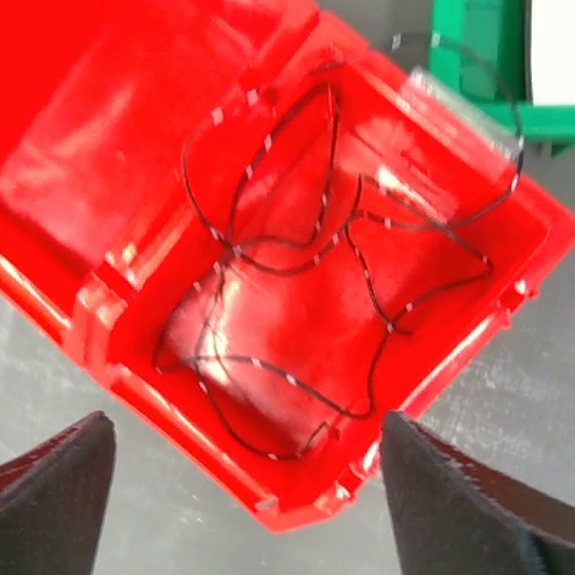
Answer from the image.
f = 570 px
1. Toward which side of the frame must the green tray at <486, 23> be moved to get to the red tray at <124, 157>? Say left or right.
left
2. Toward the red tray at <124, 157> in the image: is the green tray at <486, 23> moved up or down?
down
